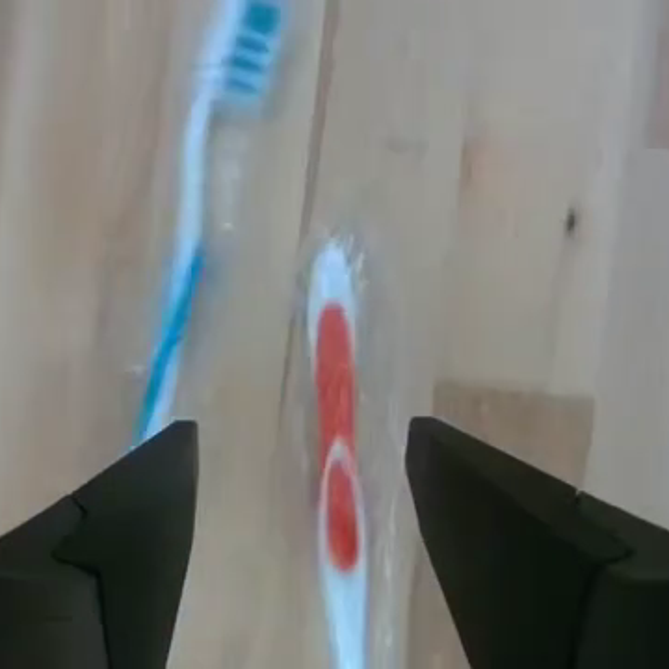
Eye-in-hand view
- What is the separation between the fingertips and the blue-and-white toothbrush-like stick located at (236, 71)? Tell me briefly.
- Roughly 114 mm.
